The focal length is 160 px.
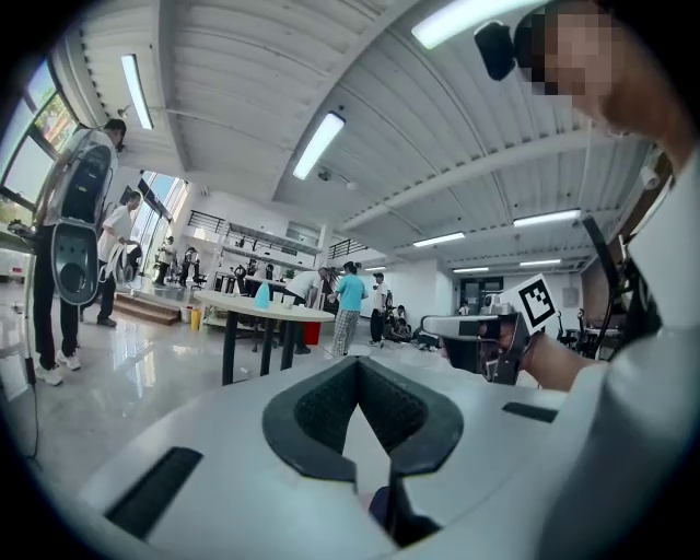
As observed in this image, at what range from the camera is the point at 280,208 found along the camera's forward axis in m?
3.331

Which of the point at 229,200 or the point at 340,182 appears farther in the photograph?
the point at 229,200

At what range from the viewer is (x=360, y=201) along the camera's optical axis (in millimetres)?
3167

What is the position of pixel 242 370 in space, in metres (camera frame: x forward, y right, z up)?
(1.316, -1.096, -0.916)

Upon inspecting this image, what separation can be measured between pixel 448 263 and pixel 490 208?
10.559 feet

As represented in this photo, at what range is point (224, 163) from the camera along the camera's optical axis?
7.201 feet

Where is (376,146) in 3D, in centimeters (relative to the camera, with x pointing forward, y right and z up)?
(181.6, 30.2, 172.5)

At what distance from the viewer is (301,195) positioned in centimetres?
316.5

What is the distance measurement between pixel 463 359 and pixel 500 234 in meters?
4.216

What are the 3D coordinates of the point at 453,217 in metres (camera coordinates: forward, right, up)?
(2.995, 2.056, 1.247)

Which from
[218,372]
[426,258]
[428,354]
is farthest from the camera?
[426,258]

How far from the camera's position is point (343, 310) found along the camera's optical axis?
232.9cm

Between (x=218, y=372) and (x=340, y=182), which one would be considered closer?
(x=218, y=372)

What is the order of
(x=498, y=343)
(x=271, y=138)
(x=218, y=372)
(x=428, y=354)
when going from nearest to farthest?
1. (x=498, y=343)
2. (x=218, y=372)
3. (x=271, y=138)
4. (x=428, y=354)

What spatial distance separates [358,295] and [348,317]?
346 mm

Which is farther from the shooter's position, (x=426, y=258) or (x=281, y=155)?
(x=426, y=258)

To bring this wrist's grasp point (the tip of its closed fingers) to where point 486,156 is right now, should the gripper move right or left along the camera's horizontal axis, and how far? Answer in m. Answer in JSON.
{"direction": "right", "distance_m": 1.682}

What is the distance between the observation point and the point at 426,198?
2.664m

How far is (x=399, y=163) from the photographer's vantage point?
2047 millimetres

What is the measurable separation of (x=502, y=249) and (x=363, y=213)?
4031 millimetres

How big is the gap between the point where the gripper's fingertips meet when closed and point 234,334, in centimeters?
119.3

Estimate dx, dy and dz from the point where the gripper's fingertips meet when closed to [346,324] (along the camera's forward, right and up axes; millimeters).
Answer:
(2207, -115, -623)

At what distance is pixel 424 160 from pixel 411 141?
35.6cm

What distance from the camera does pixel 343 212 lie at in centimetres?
367.0

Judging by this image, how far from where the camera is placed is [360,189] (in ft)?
8.833

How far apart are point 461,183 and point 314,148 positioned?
2174 millimetres

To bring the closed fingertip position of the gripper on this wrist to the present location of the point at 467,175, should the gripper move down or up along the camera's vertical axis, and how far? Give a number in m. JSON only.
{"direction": "up", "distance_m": 1.422}
